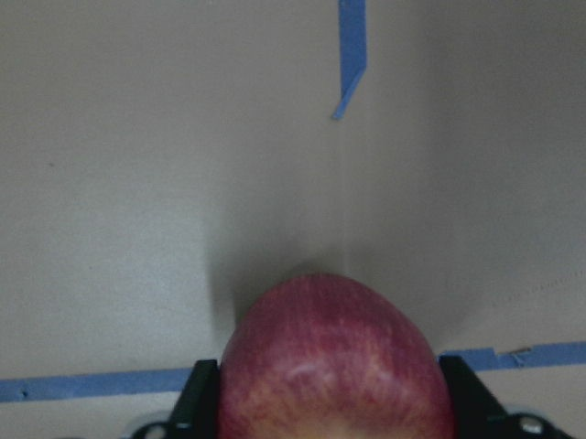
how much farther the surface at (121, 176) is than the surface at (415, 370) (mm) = 29
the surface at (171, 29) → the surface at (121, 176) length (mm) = 57
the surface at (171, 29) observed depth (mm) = 155
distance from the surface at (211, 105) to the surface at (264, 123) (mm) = 20
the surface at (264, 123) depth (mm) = 160
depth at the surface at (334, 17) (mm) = 156
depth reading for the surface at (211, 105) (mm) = 159
